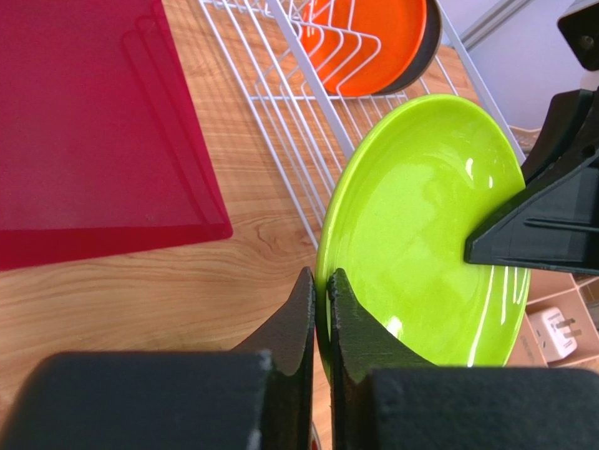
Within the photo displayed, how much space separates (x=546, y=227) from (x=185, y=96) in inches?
12.03

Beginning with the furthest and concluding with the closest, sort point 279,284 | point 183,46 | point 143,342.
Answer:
point 183,46 > point 279,284 > point 143,342

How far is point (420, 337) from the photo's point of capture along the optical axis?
192mm

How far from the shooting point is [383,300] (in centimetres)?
18.0

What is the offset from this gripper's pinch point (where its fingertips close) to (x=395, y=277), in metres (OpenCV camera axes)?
(0.035, 0.004, 0.037)

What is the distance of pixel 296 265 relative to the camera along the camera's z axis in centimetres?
36.5

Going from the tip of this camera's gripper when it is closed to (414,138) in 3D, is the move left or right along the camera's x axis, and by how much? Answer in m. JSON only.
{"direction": "right", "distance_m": 0.041}

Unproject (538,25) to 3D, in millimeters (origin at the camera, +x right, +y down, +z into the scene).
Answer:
(448, -373, 727)

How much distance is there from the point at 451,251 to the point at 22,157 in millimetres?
271

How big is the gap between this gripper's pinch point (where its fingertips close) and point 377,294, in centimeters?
4.0

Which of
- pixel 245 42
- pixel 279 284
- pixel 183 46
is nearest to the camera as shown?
pixel 279 284

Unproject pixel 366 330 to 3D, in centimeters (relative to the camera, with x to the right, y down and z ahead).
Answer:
(1.5, 2.3, 8.9)

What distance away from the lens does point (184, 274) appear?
30.3cm

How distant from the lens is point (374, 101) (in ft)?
1.698

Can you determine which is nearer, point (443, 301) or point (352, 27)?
point (443, 301)

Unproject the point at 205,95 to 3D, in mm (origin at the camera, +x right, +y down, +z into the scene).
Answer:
(-86, -119, 382)

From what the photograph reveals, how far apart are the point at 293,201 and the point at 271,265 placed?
2.91 inches

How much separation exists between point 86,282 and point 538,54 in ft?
2.718

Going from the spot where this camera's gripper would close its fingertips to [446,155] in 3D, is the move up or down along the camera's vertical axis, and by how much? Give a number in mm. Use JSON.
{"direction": "up", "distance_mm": 54}

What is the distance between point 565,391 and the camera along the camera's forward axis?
31 millimetres

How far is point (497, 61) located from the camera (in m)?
0.783

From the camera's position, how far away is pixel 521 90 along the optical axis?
75.9 centimetres

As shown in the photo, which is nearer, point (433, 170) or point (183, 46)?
point (433, 170)

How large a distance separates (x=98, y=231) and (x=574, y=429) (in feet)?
0.970

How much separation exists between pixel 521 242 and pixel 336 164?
0.892ft

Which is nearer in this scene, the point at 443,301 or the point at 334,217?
the point at 334,217

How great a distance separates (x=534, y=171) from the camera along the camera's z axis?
0.704 ft
